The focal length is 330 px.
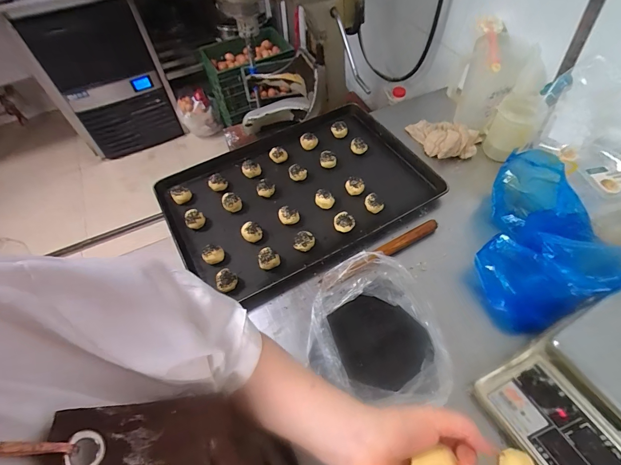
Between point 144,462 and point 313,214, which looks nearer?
point 144,462

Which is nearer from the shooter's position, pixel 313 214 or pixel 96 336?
pixel 96 336

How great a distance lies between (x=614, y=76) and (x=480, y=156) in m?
0.299

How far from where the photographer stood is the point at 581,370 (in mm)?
456

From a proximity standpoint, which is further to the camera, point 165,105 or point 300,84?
point 165,105

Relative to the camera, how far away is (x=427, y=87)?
118.4cm

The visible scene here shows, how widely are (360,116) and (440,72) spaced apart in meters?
0.421

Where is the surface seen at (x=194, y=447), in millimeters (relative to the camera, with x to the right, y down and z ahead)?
(-82, 152, 236)

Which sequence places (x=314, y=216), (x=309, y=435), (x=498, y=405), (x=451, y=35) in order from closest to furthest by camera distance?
(x=309, y=435)
(x=498, y=405)
(x=314, y=216)
(x=451, y=35)

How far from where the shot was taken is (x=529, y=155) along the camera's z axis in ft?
2.200

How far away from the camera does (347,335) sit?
1.914 ft

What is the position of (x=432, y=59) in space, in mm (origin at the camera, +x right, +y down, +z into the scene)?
(411, -581, 1120)

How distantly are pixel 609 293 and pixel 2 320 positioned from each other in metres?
0.728

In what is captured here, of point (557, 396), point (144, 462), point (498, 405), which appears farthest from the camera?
point (498, 405)

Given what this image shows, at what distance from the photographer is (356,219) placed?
74.8 centimetres

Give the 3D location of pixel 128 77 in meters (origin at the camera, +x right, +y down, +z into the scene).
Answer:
(-0.888, -0.756, 1.623)

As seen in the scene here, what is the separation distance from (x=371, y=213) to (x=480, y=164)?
36.2cm

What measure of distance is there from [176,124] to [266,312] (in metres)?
1.632

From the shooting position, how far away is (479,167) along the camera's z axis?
34.70 inches

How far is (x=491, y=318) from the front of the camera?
2.063 ft

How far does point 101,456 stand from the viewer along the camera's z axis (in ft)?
0.621

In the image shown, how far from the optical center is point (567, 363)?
1.521ft

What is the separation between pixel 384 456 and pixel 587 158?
69.1cm
